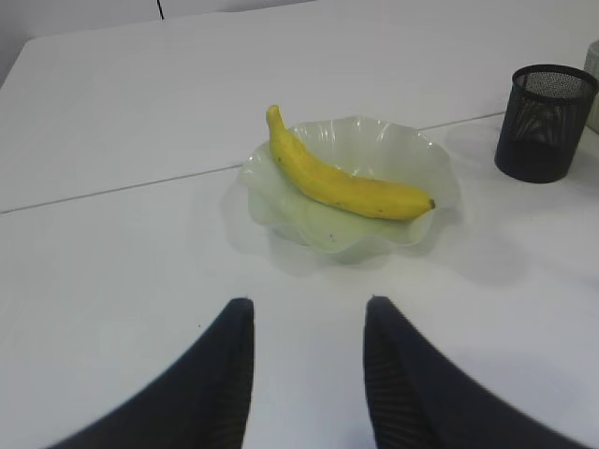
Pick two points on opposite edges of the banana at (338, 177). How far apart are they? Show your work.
Real span ≈ 17.3 cm
Endpoints: (270, 138), (408, 218)
Span in the image = √((408 − 270)² + (218 − 138)²) = 160 px
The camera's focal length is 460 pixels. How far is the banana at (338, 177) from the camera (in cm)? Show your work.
Distance from the camera = focal length × real span / span in the image = 460 × 17.3 / 160 = 49.7 cm
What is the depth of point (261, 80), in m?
0.761
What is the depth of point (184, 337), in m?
0.399
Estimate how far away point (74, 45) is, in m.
0.939
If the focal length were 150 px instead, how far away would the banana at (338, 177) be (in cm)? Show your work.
Distance from the camera = focal length × real span / span in the image = 150 × 17.3 / 160 = 16.2 cm
